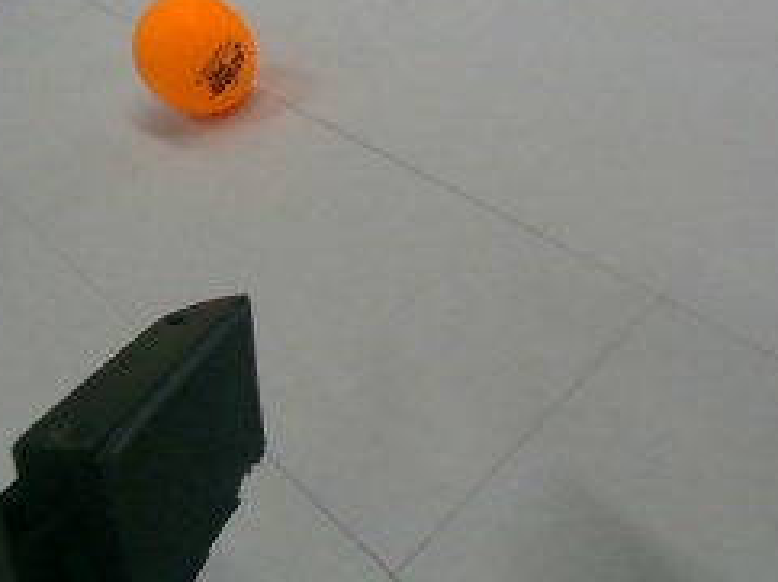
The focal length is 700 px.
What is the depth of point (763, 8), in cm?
27.4
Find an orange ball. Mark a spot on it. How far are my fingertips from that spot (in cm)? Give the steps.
Where the fingertips would meet: pixel (533, 339), depth: about 11.2 cm
Orange ball: pixel (191, 36), depth: about 22.6 cm
Ahead = object depth - fingertip depth = 22.6 - 11.2 = 11.4 cm
Right of the fingertips: about -10.2 cm
Down from the fingertips: about -9.1 cm
Straight-line distance = sqrt(ahead^2 + right^2 + down^2) = sqrt(11.4^2 + (-10.2)^2 + (-9.1)^2) = 17.8 cm
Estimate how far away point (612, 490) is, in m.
0.143
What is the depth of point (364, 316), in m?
0.181
